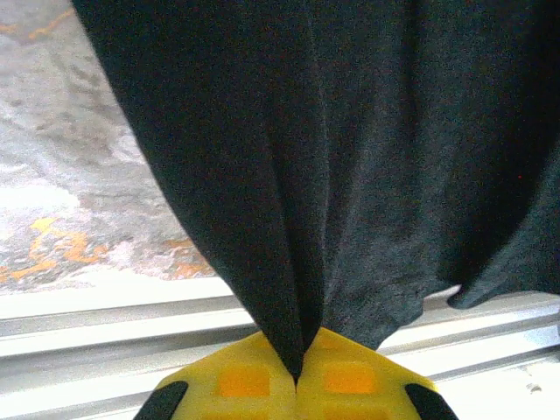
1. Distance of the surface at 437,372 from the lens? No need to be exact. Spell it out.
Two hundred one millimetres
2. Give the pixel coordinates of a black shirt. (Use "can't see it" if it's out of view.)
350,157
